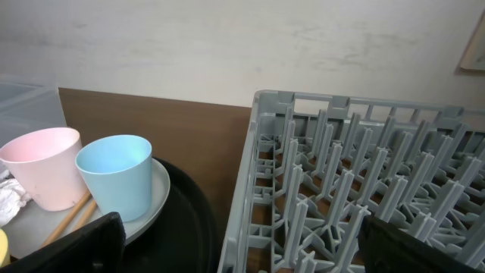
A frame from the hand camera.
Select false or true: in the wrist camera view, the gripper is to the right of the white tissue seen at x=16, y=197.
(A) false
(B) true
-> B
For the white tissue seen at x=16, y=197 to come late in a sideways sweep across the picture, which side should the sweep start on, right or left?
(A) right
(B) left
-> A
